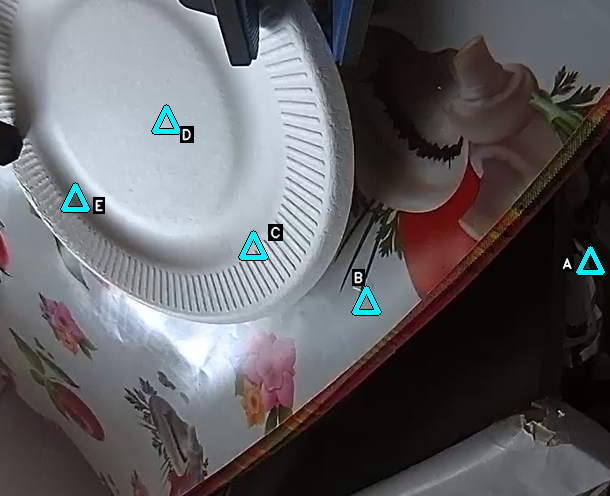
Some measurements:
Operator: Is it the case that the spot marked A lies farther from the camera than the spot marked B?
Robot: Yes
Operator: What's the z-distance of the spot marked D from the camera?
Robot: About 6.6in
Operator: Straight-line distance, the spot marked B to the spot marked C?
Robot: About 1.7in
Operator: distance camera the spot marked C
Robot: About 6.7in
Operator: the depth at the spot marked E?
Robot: About 8.1in
